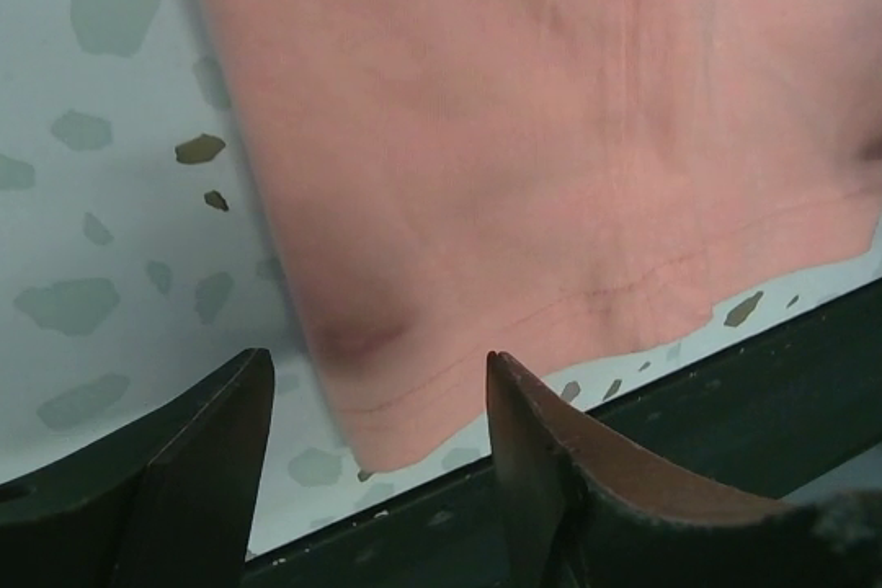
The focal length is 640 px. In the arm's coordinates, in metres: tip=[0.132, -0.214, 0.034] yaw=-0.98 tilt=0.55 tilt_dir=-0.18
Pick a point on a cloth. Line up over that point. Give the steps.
Cloth: pixel (559, 103)
Spot straight below the gripper: (343, 310)
Gap right in the image: about 0.061 m
Gap up in the image: about 0.050 m
Image right, in the arm's axes = (cos(yaw), sin(yaw)) = (cos(-0.98), sin(-0.98)) = (0.557, -0.830)
Image up, in the arm's axes = (-sin(yaw), cos(yaw)) = (0.830, 0.557)
Move = gap right * image right + gap up * image up = 0.061 * (0.557, -0.830) + 0.050 * (0.830, 0.557) = (0.075, -0.023) m
Target = tip + move = (0.132, -0.214) + (0.075, -0.023) = (0.207, -0.237) m
Distance to move = sqrt(0.075^2 + (-0.023)^2) = 0.078 m
Lined up before the move (within 0.02 m)? 0.078 >= 0.02, so no
